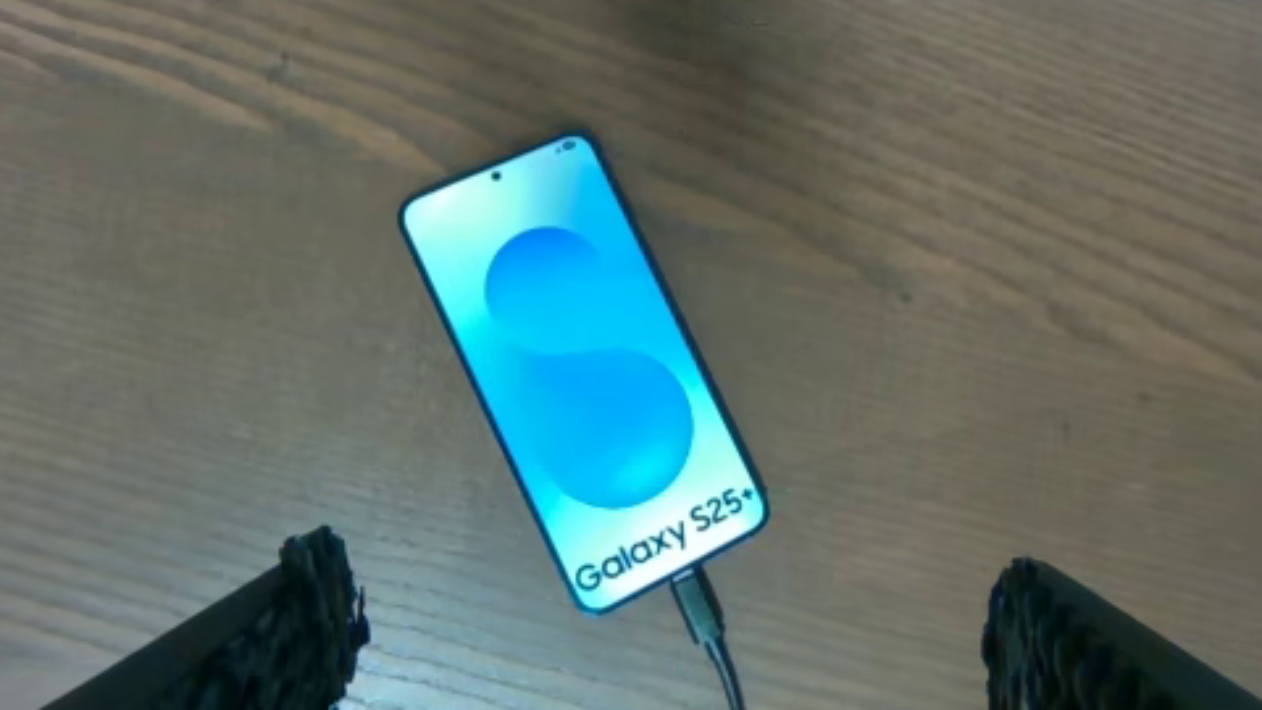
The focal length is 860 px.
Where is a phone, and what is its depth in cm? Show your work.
Location: (569, 332)
Endpoints: (491, 167), (680, 569)
Size in the image = √((680 - 491)² + (569 - 167)²) = 444 px
True size ≈ 15.6 cm
Depth = focal length × true size / size in the image = 860 × 15.6 / 444 = 30.2 cm
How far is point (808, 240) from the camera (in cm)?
33.2
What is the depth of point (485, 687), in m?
0.286
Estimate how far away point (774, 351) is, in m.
0.323
